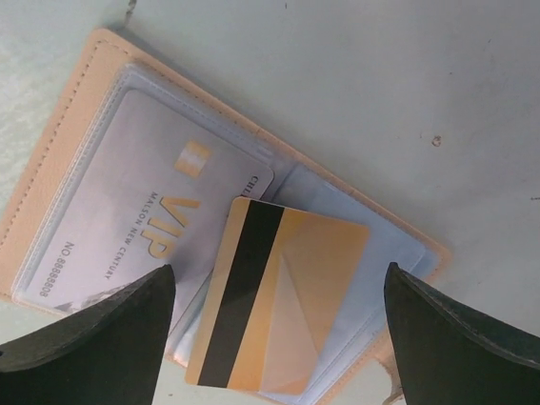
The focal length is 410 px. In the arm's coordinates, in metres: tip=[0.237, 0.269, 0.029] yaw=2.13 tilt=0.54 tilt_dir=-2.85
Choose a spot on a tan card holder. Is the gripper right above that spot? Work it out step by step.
Tan card holder: at (109, 52)
Where the gripper would land: (275, 265)
Offset right in the image ≈ -0.052 m
Offset up in the image ≈ 0.075 m
Image right, in the arm's axes = (cos(yaw), sin(yaw)) = (cos(2.13), sin(2.13)) = (-0.531, 0.848)
Image up, in the arm's axes = (-sin(yaw), cos(yaw)) = (-0.848, -0.531)
Move = offset right × image right + offset up × image up = -0.052 × (-0.531, 0.848) + 0.075 × (-0.848, -0.531) = (-0.036, -0.084) m
New position = tip + move = (0.237, 0.269) + (-0.036, -0.084) = (0.201, 0.185) m
Distance to move = √((-0.036)² + (-0.084)²) = 0.091 m
Lined up (within 0.02 m)? 0.091 ≥ 0.02, so no
